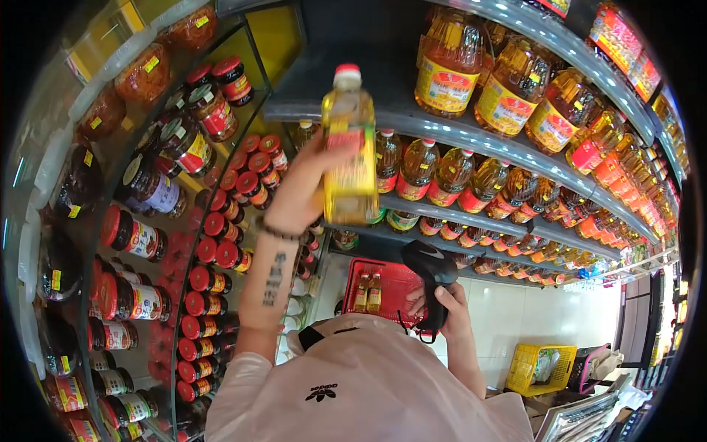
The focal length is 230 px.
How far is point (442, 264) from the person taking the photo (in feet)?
1.099

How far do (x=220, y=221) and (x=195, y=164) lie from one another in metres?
0.232

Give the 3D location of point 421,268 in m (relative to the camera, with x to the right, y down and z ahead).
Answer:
(0.109, 0.075, 0.348)

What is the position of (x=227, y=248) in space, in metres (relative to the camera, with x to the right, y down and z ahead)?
(-0.309, 0.065, 0.492)

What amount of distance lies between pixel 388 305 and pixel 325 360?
103.5cm

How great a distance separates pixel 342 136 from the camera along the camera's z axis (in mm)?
245

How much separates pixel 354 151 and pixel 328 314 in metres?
1.636

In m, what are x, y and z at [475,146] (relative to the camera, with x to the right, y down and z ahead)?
(0.310, -0.191, 0.496)

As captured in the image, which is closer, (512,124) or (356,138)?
(356,138)

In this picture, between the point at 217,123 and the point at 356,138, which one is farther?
the point at 217,123

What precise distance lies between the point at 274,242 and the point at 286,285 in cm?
10.1

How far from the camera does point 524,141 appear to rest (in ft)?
1.371

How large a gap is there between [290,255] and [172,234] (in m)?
0.487

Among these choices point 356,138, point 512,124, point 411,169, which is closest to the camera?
point 356,138

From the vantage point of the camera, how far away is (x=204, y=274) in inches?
18.66

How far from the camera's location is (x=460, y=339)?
1.113 feet

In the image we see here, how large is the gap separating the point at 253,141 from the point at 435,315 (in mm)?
657

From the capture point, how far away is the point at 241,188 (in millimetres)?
566

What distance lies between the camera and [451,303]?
326mm

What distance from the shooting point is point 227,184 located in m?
0.563

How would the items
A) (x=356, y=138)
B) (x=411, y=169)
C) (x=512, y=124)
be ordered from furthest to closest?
(x=411, y=169) → (x=512, y=124) → (x=356, y=138)

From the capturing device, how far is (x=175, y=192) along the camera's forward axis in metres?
0.304
